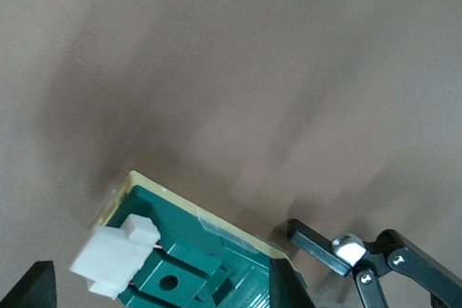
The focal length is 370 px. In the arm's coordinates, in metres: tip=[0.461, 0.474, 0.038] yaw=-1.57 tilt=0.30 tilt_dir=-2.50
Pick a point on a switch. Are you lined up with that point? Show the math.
Switch: pixel (198, 278)
Spot straight below the gripper: (162, 265)
Gap right in the picture: about 0.017 m
Gap up in the picture: about -0.008 m
Picture right, in the arm's axes = (cos(yaw), sin(yaw)) = (cos(-1.57), sin(-1.57)) = (0.001, -1.000)
Picture up, in the arm's axes = (-sin(yaw), cos(yaw)) = (1.000, 0.001)
Move = gap right * picture right + gap up * picture up = 0.017 * (0.001, -1.000) + (-0.008) * (1.000, 0.001) = (-0.008, -0.017) m
Target = tip + move = (0.461, 0.474) + (-0.008, -0.017) = (0.453, 0.457) m
Distance to move = sqrt((-0.008)^2 + (-0.017)^2) = 0.019 m
Lined up (within 0.02 m)? 0.019 < 0.02, so yes
